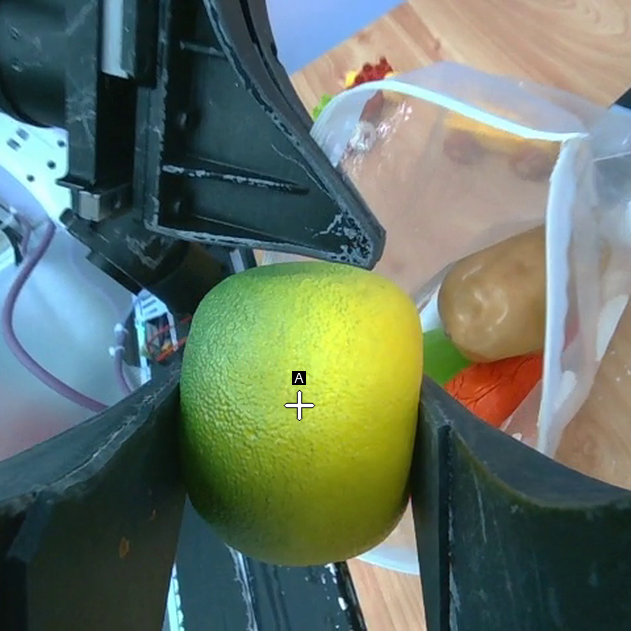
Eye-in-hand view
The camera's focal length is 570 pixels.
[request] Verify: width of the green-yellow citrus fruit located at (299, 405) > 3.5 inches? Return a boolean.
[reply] false
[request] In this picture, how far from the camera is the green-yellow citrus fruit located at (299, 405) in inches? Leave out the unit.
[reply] 4.1
